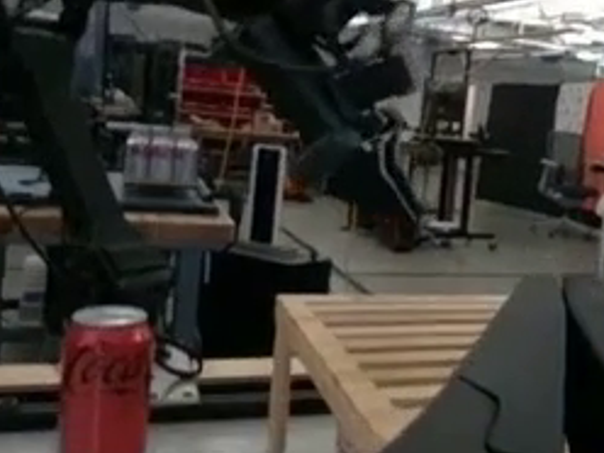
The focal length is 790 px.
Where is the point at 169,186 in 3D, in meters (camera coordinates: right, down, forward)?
(-0.378, -0.122, 2.490)

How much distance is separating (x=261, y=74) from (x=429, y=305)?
9.08 inches

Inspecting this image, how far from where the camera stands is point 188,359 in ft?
3.073

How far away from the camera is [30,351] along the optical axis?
10.786 feet

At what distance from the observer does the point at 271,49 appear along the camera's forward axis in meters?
0.630

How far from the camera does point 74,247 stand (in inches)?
29.39

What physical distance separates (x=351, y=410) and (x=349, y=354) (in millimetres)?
71

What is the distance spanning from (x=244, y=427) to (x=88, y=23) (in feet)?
1.374

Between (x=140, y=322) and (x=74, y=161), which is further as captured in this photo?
(x=74, y=161)

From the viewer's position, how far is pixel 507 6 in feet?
15.736

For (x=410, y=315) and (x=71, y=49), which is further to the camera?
(x=71, y=49)

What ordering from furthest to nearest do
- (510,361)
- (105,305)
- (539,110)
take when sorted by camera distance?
(539,110), (105,305), (510,361)

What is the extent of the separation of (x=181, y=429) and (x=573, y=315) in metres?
0.698

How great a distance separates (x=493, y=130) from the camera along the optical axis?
4843mm

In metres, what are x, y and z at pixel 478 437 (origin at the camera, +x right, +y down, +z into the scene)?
(0.014, 0.017, 0.063)

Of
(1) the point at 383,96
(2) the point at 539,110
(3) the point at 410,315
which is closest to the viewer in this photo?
(3) the point at 410,315

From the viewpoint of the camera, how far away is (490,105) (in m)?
4.852

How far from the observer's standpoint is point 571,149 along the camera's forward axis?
4.301 meters

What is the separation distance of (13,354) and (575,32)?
3.538m

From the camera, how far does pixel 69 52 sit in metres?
0.791

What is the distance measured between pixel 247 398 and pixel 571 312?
2.390ft

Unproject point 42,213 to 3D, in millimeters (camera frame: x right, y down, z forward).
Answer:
(-606, -36, 2082)

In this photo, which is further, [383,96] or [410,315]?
[383,96]
